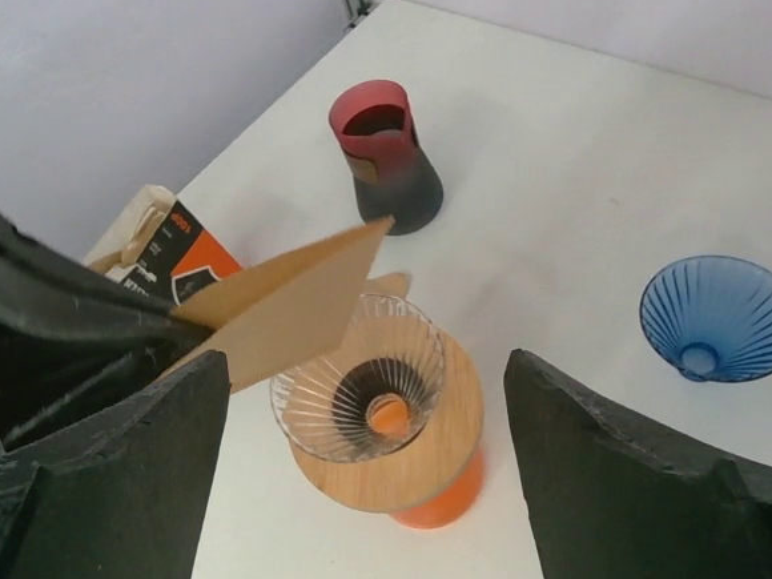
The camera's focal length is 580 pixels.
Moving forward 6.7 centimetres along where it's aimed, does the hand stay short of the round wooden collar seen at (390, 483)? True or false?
False
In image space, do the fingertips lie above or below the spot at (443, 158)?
Below
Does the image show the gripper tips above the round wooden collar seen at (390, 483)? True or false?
True
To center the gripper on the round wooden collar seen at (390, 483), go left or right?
right
